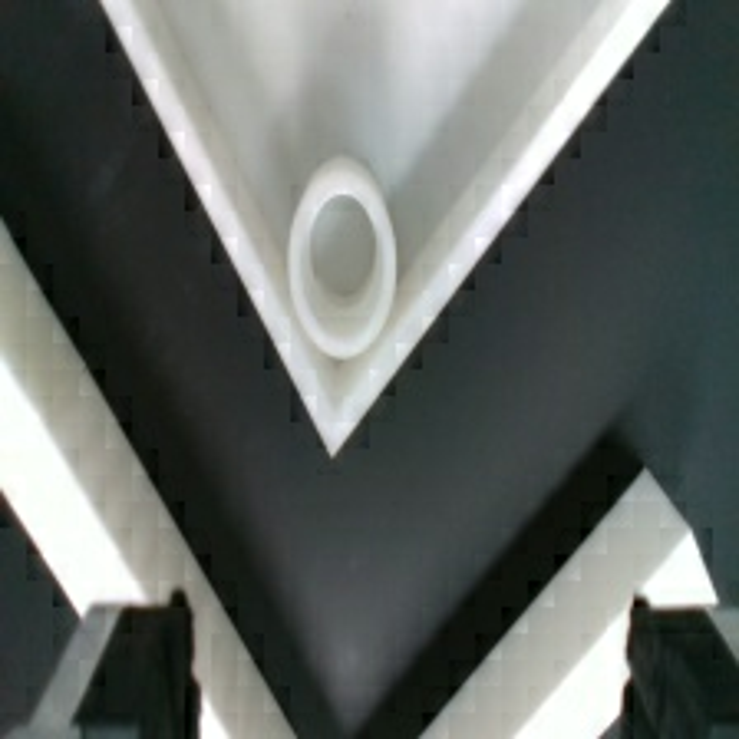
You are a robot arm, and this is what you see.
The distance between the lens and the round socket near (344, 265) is 7 in.
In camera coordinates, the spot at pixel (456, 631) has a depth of 8 in.
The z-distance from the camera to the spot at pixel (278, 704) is 8 in.
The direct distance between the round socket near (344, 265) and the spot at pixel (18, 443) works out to 4 in.
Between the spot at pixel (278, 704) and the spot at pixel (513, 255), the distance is 5 in.
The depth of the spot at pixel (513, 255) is 7 in.
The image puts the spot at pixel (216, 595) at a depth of 8 in.
